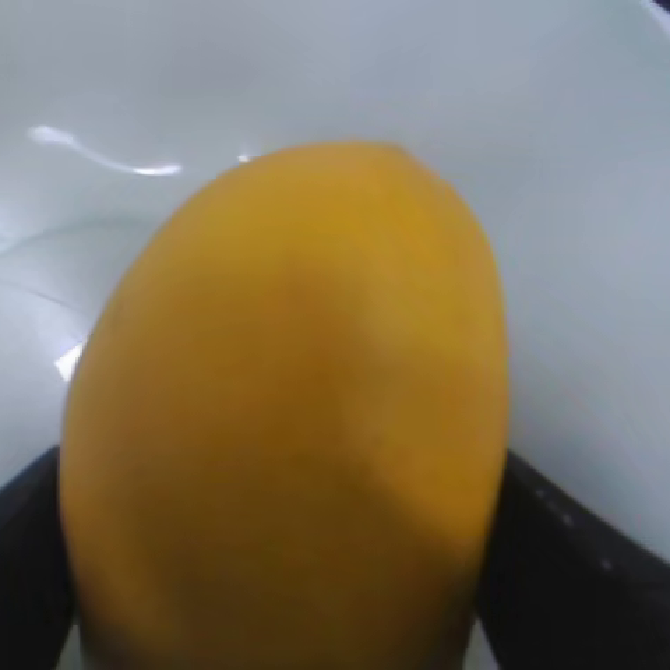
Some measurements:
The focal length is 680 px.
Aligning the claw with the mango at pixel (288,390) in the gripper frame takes 1mm to the right and 33mm up.
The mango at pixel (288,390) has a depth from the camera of 84mm.
